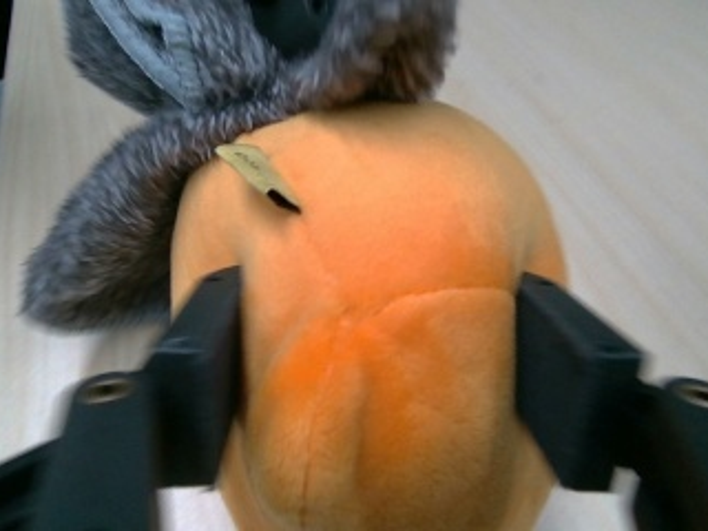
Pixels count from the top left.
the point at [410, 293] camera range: 8.0 centimetres
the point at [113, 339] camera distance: 18.9 centimetres
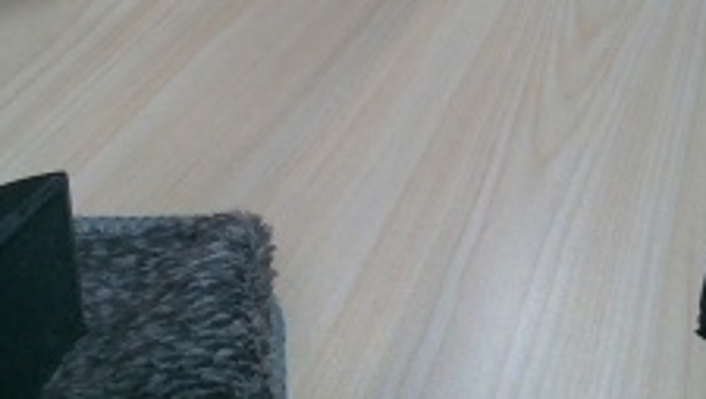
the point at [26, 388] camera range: 7.6 centimetres
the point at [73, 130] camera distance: 19.6 centimetres
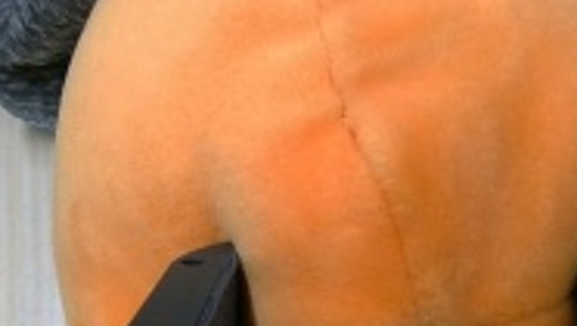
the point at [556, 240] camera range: 8.0 centimetres
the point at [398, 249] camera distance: 7.7 centimetres
